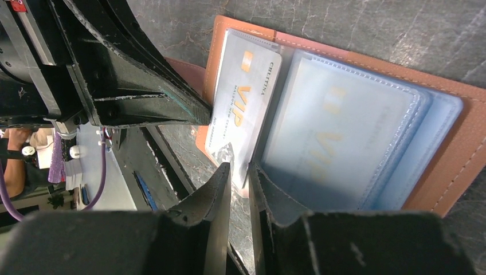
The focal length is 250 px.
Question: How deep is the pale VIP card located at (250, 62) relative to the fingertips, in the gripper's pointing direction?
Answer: approx. 4.3 centimeters

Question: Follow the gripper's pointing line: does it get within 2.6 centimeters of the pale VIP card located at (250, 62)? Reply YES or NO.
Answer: NO

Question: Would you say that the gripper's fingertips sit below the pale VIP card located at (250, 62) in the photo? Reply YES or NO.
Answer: YES

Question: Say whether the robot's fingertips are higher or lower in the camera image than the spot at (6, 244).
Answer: higher

